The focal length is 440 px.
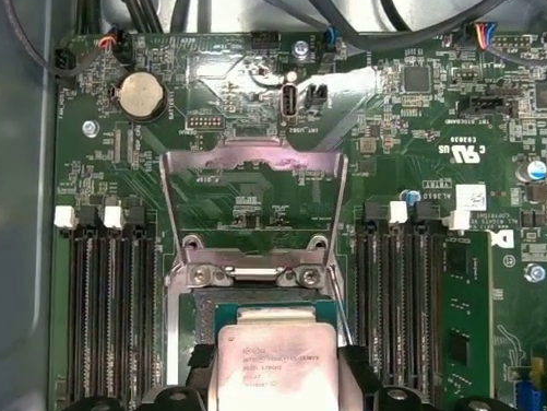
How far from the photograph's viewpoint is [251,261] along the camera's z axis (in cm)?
18.6

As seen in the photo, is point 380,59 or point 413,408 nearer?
point 413,408

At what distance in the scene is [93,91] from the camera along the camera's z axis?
191 mm

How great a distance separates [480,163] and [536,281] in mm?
56

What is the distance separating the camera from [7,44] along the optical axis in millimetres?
156

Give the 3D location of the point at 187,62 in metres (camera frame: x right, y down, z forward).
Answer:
(-0.039, -0.064, 0.192)

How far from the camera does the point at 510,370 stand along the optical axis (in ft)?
0.624

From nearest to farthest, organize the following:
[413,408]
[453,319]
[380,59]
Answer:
1. [413,408]
2. [453,319]
3. [380,59]

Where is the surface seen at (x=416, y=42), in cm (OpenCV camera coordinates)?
(6.2, -7.1, 18.8)

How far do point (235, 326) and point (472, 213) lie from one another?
114mm

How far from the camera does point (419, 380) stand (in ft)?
0.611

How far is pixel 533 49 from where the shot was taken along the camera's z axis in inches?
7.73

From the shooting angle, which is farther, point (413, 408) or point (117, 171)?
point (117, 171)

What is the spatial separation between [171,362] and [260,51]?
0.465 feet

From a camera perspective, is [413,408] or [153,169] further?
[153,169]

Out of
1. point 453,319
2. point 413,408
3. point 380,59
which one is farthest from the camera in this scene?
point 380,59

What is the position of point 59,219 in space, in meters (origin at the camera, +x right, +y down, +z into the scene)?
(-0.087, 0.006, 0.171)

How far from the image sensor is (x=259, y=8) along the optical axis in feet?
0.680

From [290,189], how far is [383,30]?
3.59 inches

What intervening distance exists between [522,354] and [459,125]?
0.102m

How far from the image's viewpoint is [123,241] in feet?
0.601

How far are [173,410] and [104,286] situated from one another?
0.097m

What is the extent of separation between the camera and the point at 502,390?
19.0cm
